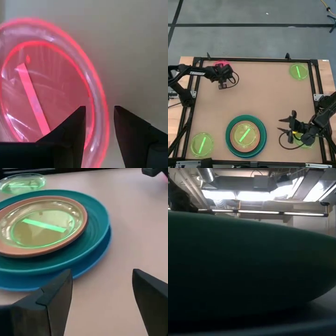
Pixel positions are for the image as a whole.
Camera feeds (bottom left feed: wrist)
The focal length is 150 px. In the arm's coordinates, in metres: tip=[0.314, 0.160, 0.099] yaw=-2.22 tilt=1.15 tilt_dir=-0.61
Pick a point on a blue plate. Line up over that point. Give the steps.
Blue plate: pixel (33, 275)
Spot straight below the gripper: (105, 330)
Error right in the picture ≈ -0.091 m
Error up in the picture ≈ 0.057 m
Picture right, in the arm's axes = (cos(yaw), sin(yaw)) = (cos(-2.22), sin(-2.22)) = (-0.605, -0.797)
Picture up, in the arm's axes = (-sin(yaw), cos(yaw)) = (0.797, -0.605)
Move = error right * picture right + error up * picture up = -0.091 * (-0.605, -0.797) + 0.057 * (0.797, -0.605) = (0.100, 0.038) m
New position = tip + move = (0.314, 0.160) + (0.100, 0.038) = (0.414, 0.198) m
Distance to move = sqrt(0.100^2 + 0.038^2) = 0.107 m
Lined up before the move (within 0.02 m)? 0.107 >= 0.02, so no
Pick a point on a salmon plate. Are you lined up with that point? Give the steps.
Salmon plate: pixel (3, 242)
Spot straight below the gripper: (105, 330)
Error right in the picture ≈ -0.159 m
Error up in the picture ≈ 0.123 m
Picture right, in the arm's axes = (cos(yaw), sin(yaw)) = (cos(-2.22), sin(-2.22)) = (-0.605, -0.797)
Picture up, in the arm's axes = (-sin(yaw), cos(yaw)) = (0.797, -0.605)
Move = error right * picture right + error up * picture up = -0.159 * (-0.605, -0.797) + 0.123 * (0.797, -0.605) = (0.194, 0.052) m
New position = tip + move = (0.314, 0.160) + (0.194, 0.052) = (0.508, 0.212) m
Distance to move = sqrt(0.194^2 + 0.052^2) = 0.201 m
Lined up (within 0.02 m)? 0.201 >= 0.02, so no
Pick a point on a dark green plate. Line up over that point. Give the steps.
Dark green plate: pixel (94, 214)
Spot straight below the gripper: (105, 330)
Error right in the picture ≈ -0.009 m
Error up in the picture ≈ 0.209 m
Picture right, in the arm's axes = (cos(yaw), sin(yaw)) = (cos(-2.22), sin(-2.22)) = (-0.605, -0.797)
Picture up, in the arm's axes = (-sin(yaw), cos(yaw)) = (0.797, -0.605)
Move = error right * picture right + error up * picture up = -0.009 * (-0.605, -0.797) + 0.209 * (0.797, -0.605) = (0.172, -0.119) m
New position = tip + move = (0.314, 0.160) + (0.172, -0.119) = (0.486, 0.041) m
Distance to move = sqrt(0.172^2 + (-0.119)^2) = 0.209 m
Lined up before the move (within 0.02 m)? 0.209 >= 0.02, so no
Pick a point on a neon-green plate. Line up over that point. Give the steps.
Neon-green plate: pixel (41, 226)
Spot straight below the gripper: (105, 330)
Error right in the picture ≈ -0.113 m
Error up in the picture ≈ 0.178 m
Picture right, in the arm's axes = (cos(yaw), sin(yaw)) = (cos(-2.22), sin(-2.22)) = (-0.605, -0.797)
Picture up, in the arm's axes = (-sin(yaw), cos(yaw)) = (0.797, -0.605)
Move = error right * picture right + error up * picture up = -0.113 * (-0.605, -0.797) + 0.178 * (0.797, -0.605) = (0.210, -0.018) m
New position = tip + move = (0.314, 0.160) + (0.210, -0.018) = (0.524, 0.142) m
Distance to move = sqrt(0.210^2 + (-0.018)^2) = 0.211 m
Lined up before the move (within 0.02 m)? 0.211 >= 0.02, so no
